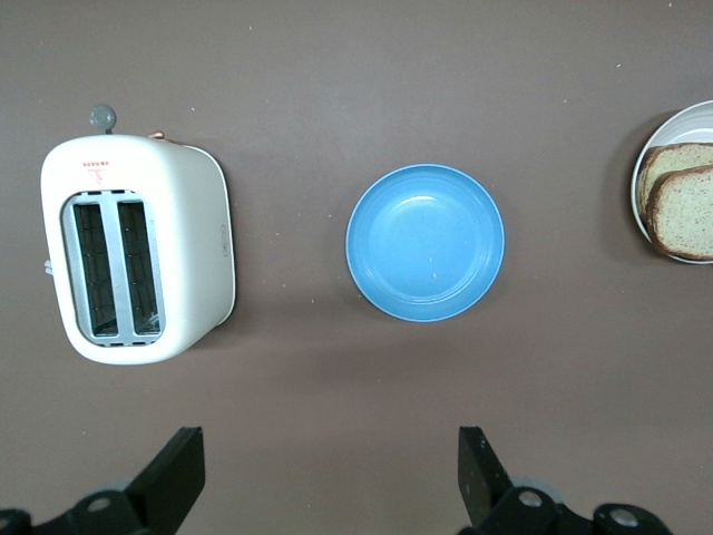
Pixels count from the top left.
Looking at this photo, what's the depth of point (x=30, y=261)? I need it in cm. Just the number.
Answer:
56.4
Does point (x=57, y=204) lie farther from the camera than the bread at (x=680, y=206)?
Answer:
No
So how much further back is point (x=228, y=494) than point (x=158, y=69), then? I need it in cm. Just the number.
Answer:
9.6
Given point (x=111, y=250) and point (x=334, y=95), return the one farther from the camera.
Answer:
point (x=334, y=95)
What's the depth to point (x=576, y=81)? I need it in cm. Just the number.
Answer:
52.9
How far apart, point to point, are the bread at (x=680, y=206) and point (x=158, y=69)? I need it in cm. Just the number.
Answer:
65.2
